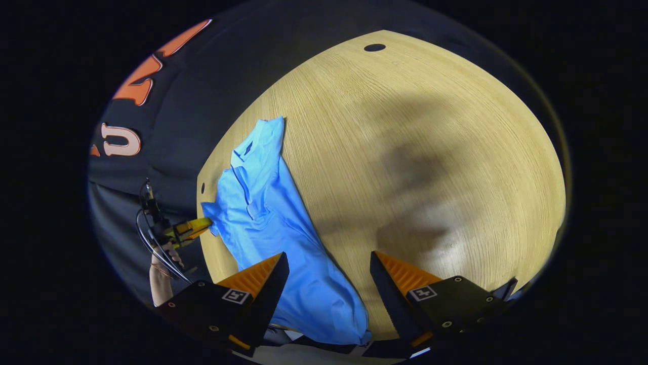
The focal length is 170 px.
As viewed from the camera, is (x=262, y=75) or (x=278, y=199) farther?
(x=262, y=75)

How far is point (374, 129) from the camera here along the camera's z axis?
0.194m

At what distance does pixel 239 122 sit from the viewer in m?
0.454

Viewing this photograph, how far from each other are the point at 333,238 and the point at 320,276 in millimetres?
60

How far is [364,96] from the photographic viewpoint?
21.1cm

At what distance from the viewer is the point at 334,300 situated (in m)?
0.170

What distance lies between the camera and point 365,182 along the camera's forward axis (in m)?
0.189

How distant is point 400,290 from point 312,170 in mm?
203

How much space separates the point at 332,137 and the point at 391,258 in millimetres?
193

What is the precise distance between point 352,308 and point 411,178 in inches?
7.50

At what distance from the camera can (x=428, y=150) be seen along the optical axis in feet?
0.497

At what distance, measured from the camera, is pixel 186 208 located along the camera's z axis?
612mm

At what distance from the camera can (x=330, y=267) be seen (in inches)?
6.94

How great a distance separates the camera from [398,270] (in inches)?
3.82

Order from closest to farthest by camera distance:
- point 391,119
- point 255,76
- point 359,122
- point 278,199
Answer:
point 391,119
point 359,122
point 278,199
point 255,76

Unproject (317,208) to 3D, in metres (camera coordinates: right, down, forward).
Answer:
(-0.010, 0.034, 0.221)

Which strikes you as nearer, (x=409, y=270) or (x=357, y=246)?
(x=409, y=270)

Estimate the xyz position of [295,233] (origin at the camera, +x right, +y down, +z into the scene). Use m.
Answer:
(-0.040, 0.074, 0.211)

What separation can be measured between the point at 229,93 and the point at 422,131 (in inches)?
20.23

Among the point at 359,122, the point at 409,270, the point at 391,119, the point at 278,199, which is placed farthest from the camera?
the point at 278,199

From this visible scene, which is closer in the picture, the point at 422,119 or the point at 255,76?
the point at 422,119

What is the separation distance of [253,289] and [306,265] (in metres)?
0.146

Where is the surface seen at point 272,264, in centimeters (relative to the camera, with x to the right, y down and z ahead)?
(-4.4, 7.3, 11.4)
